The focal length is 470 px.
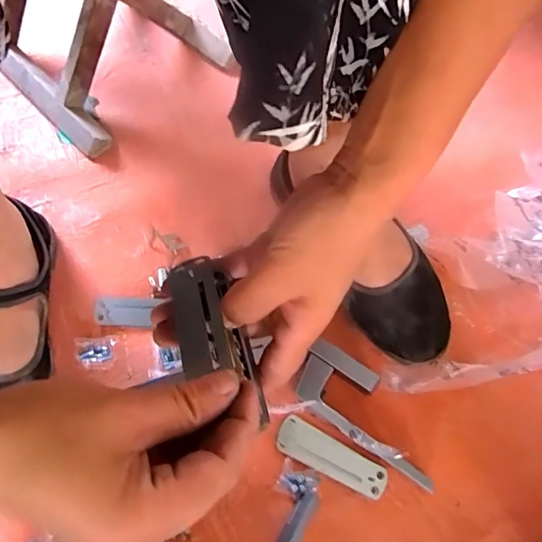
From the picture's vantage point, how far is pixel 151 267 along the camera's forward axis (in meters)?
0.493

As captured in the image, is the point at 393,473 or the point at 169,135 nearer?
the point at 393,473

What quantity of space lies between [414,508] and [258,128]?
1.153 ft

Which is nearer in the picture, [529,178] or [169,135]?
[529,178]

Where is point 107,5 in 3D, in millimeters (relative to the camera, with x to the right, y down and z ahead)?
(-181, -294, 519)

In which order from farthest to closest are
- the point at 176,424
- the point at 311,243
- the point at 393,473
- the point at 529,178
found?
the point at 529,178 → the point at 393,473 → the point at 311,243 → the point at 176,424

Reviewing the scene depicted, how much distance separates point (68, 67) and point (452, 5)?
0.467m

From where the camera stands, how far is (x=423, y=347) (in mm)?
414

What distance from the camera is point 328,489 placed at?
39.6cm

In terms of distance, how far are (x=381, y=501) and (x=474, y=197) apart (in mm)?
327

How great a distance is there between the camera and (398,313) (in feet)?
1.401

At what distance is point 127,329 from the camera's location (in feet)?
1.516

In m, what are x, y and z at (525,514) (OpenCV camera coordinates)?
(0.209, 0.200, 0.391)

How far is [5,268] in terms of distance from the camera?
381 mm

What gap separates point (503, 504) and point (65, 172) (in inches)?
22.18

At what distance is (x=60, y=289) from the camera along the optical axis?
485 millimetres

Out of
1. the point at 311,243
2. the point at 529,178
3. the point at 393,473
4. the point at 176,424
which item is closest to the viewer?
the point at 176,424

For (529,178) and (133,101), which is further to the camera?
(133,101)

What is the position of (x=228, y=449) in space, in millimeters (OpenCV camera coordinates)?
(-18, 76, 200)

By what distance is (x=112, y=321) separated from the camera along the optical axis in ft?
1.517

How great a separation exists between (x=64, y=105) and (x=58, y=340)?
0.291 meters

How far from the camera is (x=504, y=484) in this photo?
402 millimetres

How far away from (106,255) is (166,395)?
32.8 cm
